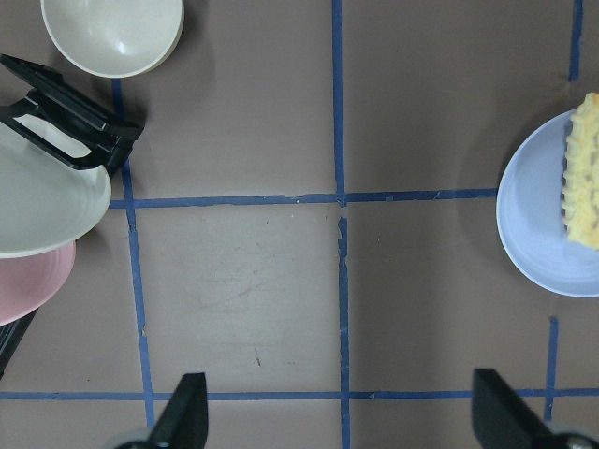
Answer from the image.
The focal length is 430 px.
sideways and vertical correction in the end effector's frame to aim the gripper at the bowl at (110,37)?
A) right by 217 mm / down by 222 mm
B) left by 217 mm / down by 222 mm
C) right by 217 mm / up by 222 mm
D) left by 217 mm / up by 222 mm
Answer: D
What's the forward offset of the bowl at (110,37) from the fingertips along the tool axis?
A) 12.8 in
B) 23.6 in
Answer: A
